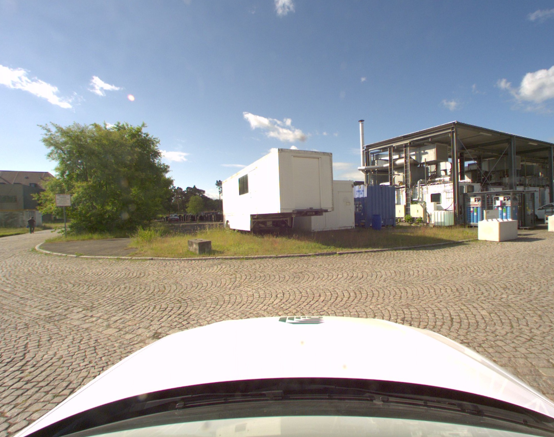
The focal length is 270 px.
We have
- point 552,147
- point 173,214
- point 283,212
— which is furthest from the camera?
point 173,214

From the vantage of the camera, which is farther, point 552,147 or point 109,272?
point 552,147

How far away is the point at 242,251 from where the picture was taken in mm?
9861

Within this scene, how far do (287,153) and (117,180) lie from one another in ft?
59.5

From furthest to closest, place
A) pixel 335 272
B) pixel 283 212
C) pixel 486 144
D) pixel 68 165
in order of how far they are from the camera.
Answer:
pixel 486 144, pixel 68 165, pixel 283 212, pixel 335 272

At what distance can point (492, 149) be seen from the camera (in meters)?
25.8

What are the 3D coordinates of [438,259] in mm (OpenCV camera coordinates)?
(4594, 1162, 7331)

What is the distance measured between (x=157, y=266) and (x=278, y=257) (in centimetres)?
373

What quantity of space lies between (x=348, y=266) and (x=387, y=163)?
1884 centimetres

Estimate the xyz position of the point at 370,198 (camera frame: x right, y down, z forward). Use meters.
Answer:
(5.88, -1.23, 16.33)

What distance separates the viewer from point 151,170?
28911mm

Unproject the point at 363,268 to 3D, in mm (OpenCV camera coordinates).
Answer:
(2238, 1265, 6754)

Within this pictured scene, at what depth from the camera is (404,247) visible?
954 centimetres

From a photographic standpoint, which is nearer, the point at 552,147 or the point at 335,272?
the point at 335,272

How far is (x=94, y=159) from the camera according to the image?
70.3 ft

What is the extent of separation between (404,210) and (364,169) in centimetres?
517

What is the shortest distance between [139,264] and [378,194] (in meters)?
13.5

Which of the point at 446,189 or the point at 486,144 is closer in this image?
the point at 446,189

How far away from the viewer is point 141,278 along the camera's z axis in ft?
23.7

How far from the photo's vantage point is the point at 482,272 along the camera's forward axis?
5.90 metres

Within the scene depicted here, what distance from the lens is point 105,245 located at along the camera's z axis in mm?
14862

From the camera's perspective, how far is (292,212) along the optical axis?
10.5 metres

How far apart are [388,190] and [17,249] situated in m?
21.3
